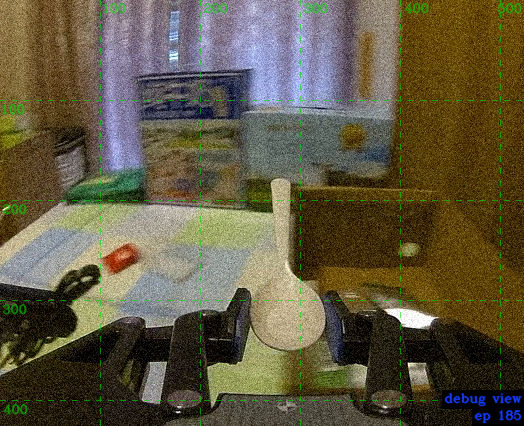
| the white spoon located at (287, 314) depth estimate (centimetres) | 12.9 |
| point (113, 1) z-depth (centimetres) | 141.2 |
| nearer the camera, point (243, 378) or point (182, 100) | point (243, 378) |
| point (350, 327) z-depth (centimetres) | 9.9 |
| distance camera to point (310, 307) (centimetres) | 12.9 |
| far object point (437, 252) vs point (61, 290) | point (437, 252) |
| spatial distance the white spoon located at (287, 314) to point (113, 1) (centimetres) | 185.7 |
